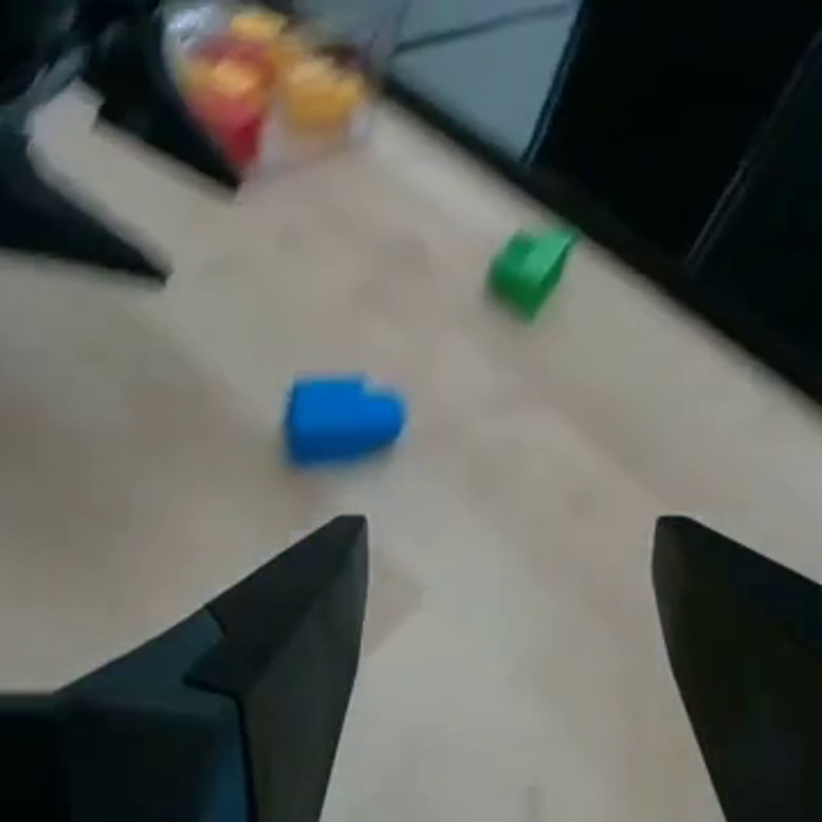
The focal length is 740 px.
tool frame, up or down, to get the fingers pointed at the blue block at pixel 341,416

In the gripper frame, the vertical direction toward the blue block at pixel 341,416 is down.

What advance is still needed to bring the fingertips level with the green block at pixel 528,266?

Counting only the direction the gripper points, the green block at pixel 528,266 is ahead of the jaw tips by 38.8 cm.

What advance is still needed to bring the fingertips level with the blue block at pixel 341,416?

Counting only the direction the gripper points, the blue block at pixel 341,416 is ahead of the jaw tips by 25.2 cm.

